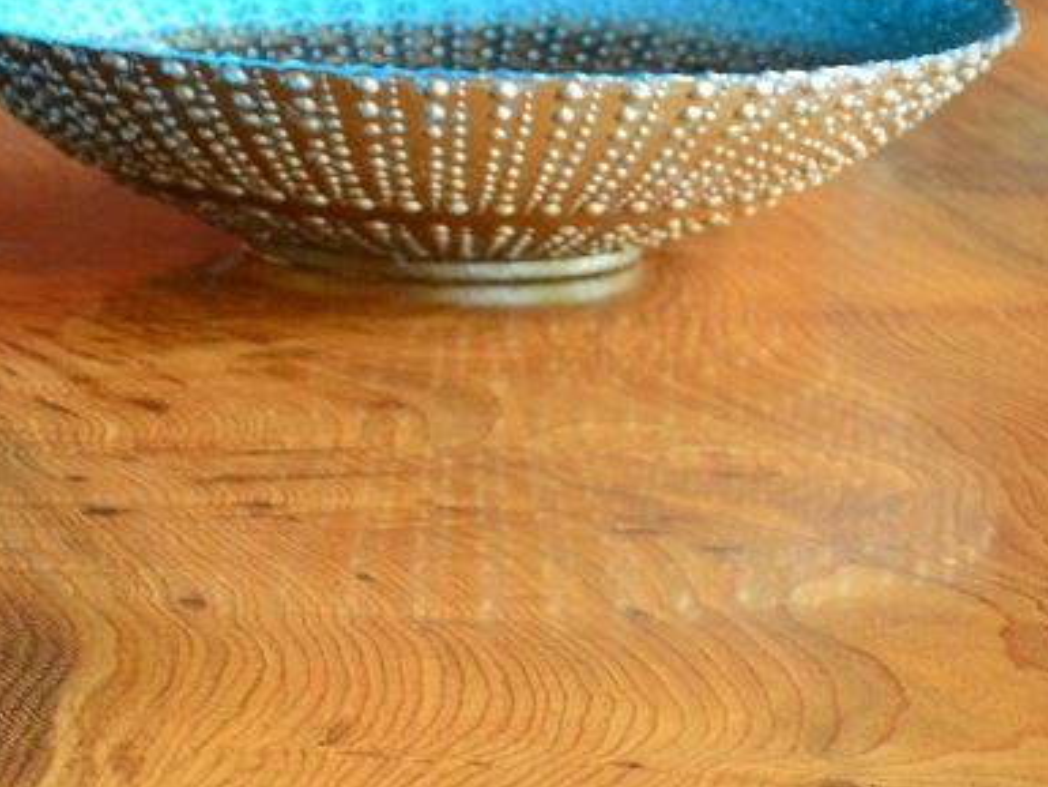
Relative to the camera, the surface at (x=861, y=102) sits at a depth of 1.87 m.
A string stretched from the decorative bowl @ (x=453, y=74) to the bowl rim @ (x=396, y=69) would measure 0.11 m.
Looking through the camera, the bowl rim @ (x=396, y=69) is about 1.94 m away.
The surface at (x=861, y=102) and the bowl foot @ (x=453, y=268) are 0.14 m apart.
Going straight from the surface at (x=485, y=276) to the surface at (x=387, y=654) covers 0.42 m.
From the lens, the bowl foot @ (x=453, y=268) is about 1.91 m away.
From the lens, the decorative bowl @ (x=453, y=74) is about 1.82 m away.
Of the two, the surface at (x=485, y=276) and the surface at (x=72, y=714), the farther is the surface at (x=485, y=276).
